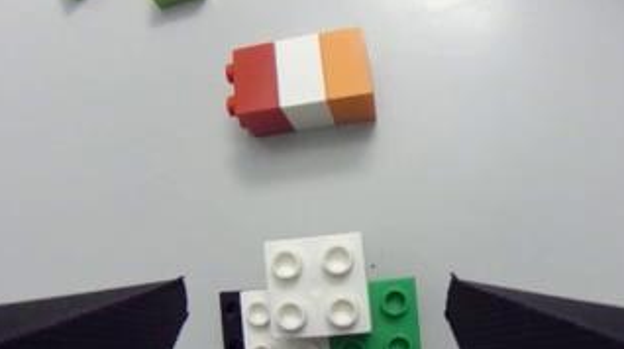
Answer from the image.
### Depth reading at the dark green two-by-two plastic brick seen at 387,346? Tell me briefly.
0.140 metres or so.

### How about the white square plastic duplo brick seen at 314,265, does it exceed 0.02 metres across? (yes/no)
Yes.

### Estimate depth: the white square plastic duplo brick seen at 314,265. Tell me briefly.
Around 0.135 metres.

